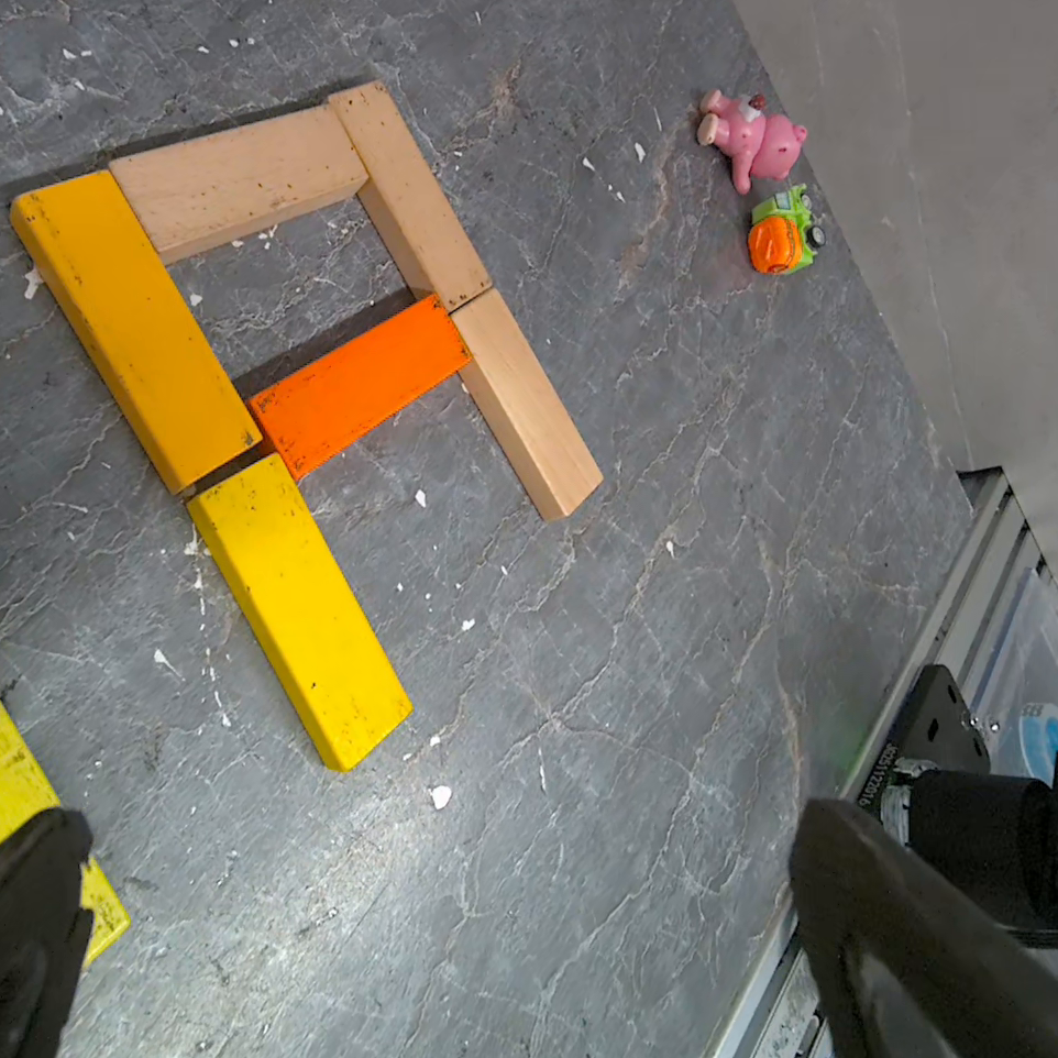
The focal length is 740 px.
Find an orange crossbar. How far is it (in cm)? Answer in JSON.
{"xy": [363, 386], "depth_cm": 25.8}
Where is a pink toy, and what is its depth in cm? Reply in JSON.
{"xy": [751, 139], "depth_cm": 43.7}
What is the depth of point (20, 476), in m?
0.205
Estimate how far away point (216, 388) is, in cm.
22.7
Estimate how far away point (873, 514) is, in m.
0.456
